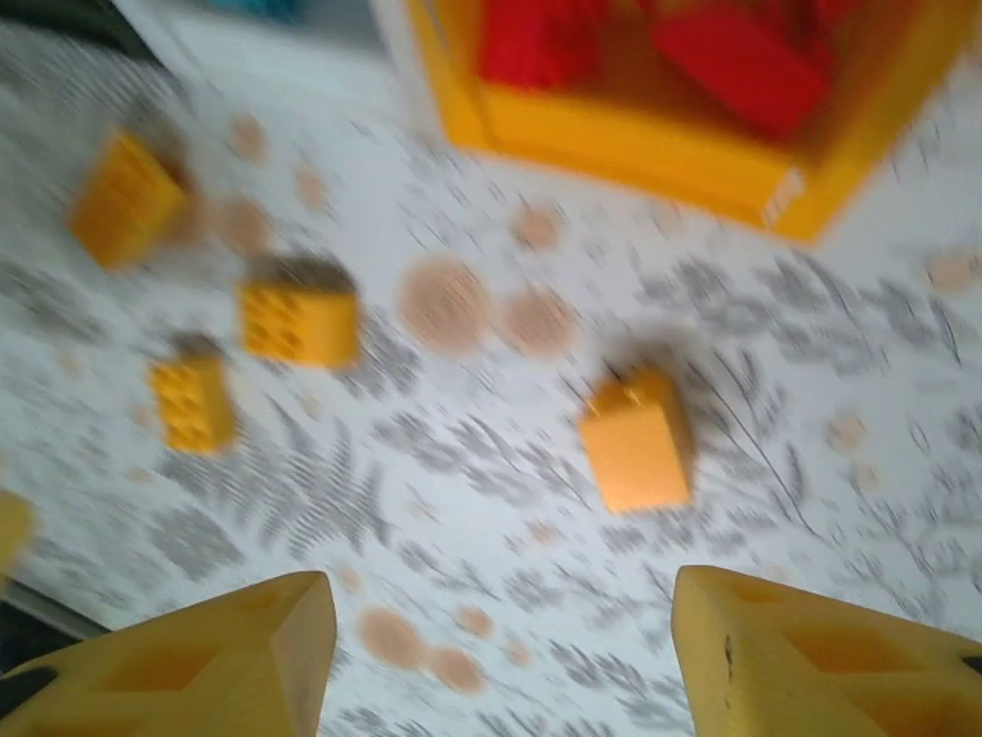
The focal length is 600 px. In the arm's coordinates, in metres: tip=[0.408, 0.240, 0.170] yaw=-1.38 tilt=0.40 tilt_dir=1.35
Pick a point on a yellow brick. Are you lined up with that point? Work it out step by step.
Yellow brick: pixel (637, 446)
Where the gripper would land: (642, 355)
Error right in the image ~ 0.004 m
Error up in the image ~ -0.025 m
Image right, in the arm's axes = (cos(yaw), sin(yaw)) = (cos(-1.38), sin(-1.38)) = (0.190, -0.982)
Image up, in the arm's axes = (-sin(yaw), cos(yaw)) = (0.982, 0.190)
Move = error right * image right + error up * image up = 0.004 * (0.190, -0.982) + (-0.025) * (0.982, 0.190) = (-0.024, -0.009) m
Target = tip + move = (0.408, 0.240) + (-0.024, -0.009) = (0.384, 0.231) m
Distance to move = sqrt((-0.024)**2 + (-0.009)**2) = 0.026 m
Lined up (within 0.02 m)? 0.026 >= 0.02, so no
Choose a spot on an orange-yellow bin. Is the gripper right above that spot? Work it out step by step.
Orange-yellow bin: pixel (675, 152)
Where the gripper would land: (642, 355)
Error right in the image ~ 0.013 m
Error up in the image ~ 0.071 m
Image right, in the arm's axes = (cos(yaw), sin(yaw)) = (cos(-1.38), sin(-1.38)) = (0.190, -0.982)
Image up, in the arm's axes = (-sin(yaw), cos(yaw)) = (0.982, 0.190)
Move = error right * image right + error up * image up = 0.013 * (0.190, -0.982) + 0.071 * (0.982, 0.190) = (0.072, 0.001) m
Target = tip + move = (0.408, 0.240) + (0.072, 0.001) = (0.480, 0.241) m
Distance to move = sqrt(0.072**2 + 0.001**2) = 0.072 m
Lined up (within 0.02 m)? 0.072 >= 0.02, so no
